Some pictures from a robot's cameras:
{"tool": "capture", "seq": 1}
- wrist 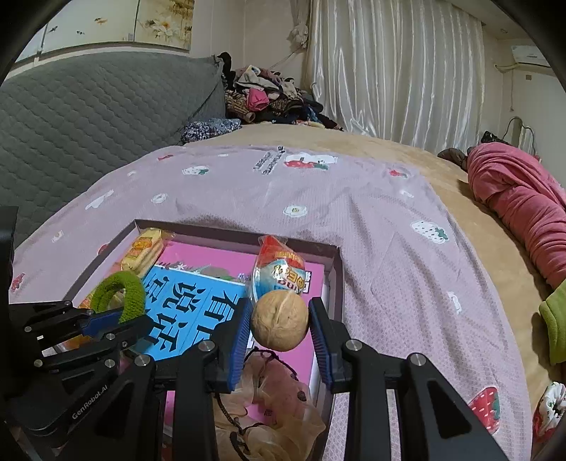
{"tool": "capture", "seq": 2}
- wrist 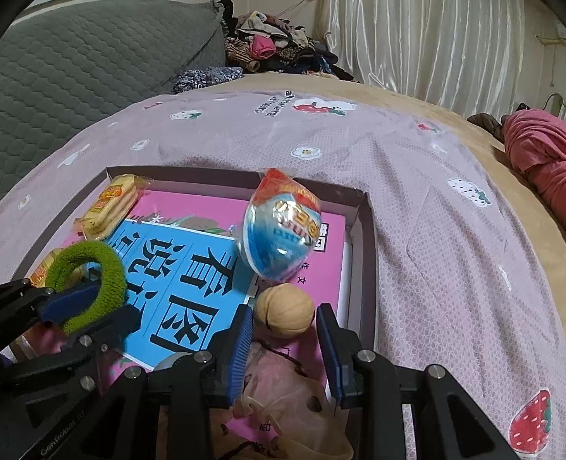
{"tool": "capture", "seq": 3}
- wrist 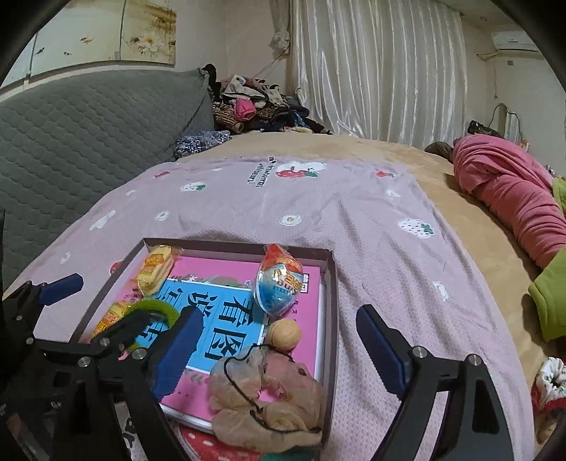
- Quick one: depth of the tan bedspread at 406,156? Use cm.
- About 89.4 cm.
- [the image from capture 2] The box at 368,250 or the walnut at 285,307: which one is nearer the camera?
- The walnut.
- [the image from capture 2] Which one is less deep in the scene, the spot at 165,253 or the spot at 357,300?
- The spot at 357,300.
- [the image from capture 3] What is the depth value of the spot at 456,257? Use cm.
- About 28.3 cm.
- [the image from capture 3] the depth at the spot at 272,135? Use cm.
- About 123.6 cm.
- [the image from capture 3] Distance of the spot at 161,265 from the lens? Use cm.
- About 27.2 cm.
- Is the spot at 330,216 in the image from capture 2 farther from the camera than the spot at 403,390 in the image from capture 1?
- Yes.
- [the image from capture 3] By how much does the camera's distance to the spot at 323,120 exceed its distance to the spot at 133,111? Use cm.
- About 129.7 cm.
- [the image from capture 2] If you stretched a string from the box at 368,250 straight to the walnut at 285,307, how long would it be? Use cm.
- About 7.4 cm.
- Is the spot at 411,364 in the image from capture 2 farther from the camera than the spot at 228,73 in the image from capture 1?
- No.
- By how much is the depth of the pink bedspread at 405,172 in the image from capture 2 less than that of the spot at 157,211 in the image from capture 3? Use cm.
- 17.0 cm.
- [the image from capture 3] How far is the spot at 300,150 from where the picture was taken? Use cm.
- About 88.5 cm.
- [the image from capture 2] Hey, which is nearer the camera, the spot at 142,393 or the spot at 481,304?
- The spot at 142,393.
